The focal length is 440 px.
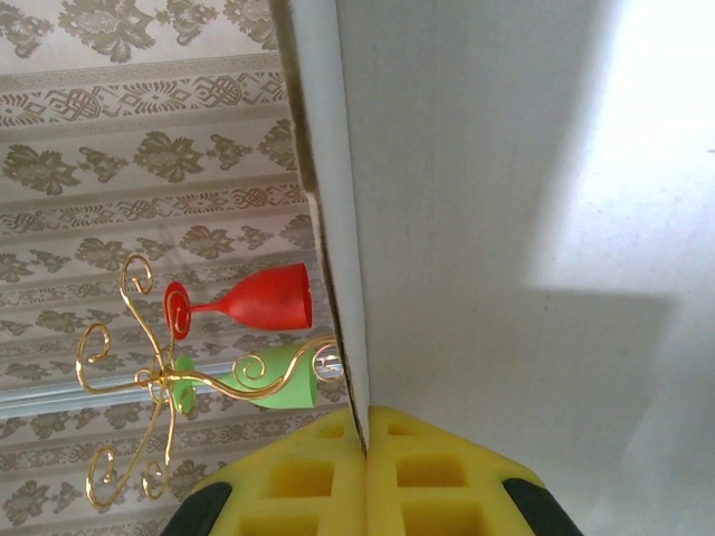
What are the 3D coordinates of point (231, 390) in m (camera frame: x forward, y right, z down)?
(0.458, -0.136, 0.129)

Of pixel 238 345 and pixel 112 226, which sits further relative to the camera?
pixel 238 345

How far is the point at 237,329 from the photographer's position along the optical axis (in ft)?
2.499

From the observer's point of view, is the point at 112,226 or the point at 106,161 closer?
the point at 106,161

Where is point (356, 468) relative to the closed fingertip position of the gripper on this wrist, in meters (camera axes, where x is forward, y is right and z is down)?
(-0.025, -0.002, -0.004)

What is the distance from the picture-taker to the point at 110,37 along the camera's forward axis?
36.9cm

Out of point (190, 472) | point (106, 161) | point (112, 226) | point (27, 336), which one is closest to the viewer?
point (106, 161)

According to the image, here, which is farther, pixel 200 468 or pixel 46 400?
pixel 46 400

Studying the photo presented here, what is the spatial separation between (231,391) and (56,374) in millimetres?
561

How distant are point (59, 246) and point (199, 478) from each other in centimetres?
45.8

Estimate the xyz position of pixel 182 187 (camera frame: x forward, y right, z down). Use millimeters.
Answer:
(505, -207, -94)

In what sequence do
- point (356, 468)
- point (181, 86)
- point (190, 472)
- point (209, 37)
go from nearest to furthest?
point (356, 468) → point (209, 37) → point (181, 86) → point (190, 472)

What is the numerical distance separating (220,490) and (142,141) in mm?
471

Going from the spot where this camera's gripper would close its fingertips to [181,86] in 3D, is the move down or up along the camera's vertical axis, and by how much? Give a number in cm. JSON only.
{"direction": "up", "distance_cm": 20.7}

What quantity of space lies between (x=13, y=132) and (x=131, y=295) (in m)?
0.286

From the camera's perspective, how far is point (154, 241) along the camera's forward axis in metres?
0.571

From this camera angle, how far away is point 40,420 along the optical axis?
0.826 m

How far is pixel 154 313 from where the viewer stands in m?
0.695

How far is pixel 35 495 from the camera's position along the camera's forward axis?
74.9cm

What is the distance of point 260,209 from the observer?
0.550 m

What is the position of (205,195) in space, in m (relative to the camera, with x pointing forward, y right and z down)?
(0.520, -0.186, -0.086)

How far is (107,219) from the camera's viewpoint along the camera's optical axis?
0.528 m

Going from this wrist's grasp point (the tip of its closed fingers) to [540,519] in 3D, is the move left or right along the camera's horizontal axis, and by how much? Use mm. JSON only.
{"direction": "right", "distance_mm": 22}

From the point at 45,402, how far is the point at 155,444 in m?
0.240

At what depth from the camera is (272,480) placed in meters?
0.068

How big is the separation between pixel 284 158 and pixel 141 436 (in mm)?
626

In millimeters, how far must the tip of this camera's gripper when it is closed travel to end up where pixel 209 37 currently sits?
395
